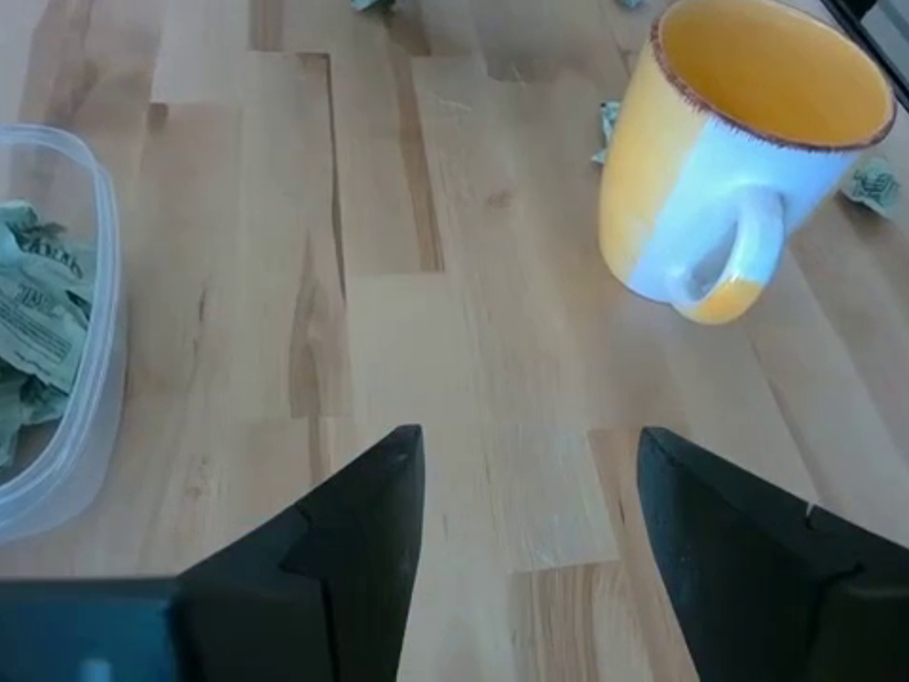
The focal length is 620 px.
- left-right and up-down from the tool axis to the mug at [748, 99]: 101 mm right, then 65 mm up
- end effector to the white handle axial: 102 mm
- L/R of the white handle w.r.t. gripper: Right
